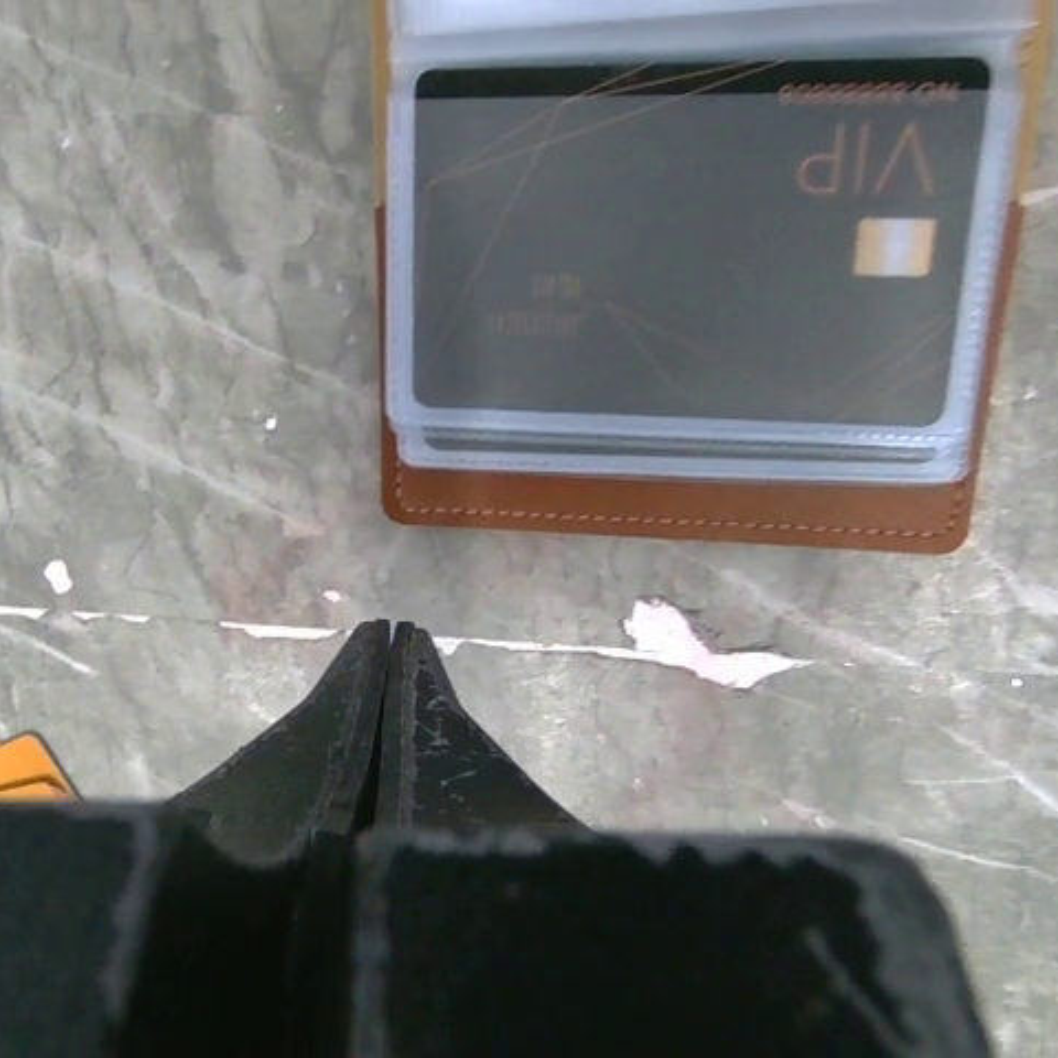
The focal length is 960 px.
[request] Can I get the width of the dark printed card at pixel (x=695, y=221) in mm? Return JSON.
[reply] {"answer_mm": 53}
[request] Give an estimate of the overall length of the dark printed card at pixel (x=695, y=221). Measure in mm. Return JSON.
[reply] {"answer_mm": 85}
